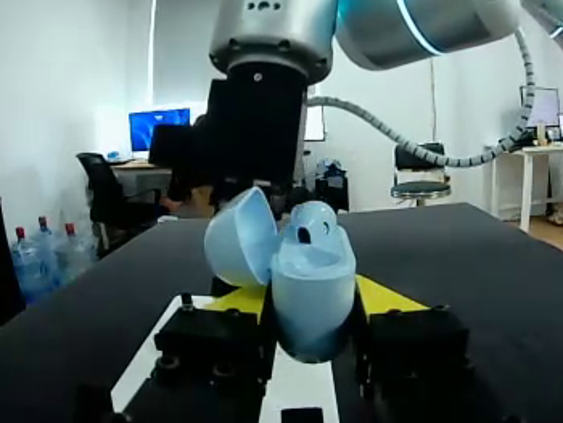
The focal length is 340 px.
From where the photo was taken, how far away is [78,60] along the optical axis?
2199 mm

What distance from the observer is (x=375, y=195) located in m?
2.852

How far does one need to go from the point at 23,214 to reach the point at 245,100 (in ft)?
7.566

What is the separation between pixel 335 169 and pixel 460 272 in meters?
2.244

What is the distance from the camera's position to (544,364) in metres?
0.182

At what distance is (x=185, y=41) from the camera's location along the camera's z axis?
9.137ft

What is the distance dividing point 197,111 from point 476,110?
2.467 metres

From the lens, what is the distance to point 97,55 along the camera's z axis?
2.429 metres

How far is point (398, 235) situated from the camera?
1.753 ft

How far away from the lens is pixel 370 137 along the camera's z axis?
108.71 inches

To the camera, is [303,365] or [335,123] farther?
[335,123]

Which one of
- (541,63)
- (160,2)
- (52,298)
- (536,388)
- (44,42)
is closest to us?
(536,388)

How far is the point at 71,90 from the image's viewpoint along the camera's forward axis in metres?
2.190

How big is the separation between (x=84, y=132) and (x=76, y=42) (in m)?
0.748

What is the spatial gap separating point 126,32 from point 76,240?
88.92 inches

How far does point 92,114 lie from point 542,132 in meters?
3.572

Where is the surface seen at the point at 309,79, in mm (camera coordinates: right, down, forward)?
(20, -96, 233)

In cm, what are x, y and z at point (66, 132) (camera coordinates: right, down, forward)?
(-167.5, -52.2, 219.0)

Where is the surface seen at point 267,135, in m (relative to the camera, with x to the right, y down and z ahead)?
(-0.009, -0.048, 0.212)

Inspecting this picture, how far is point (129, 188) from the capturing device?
9.395 ft

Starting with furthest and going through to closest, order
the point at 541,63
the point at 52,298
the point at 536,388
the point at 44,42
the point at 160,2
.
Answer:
1. the point at 160,2
2. the point at 541,63
3. the point at 44,42
4. the point at 52,298
5. the point at 536,388

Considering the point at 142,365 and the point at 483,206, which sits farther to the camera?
the point at 483,206

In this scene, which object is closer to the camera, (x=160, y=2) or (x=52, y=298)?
(x=52, y=298)
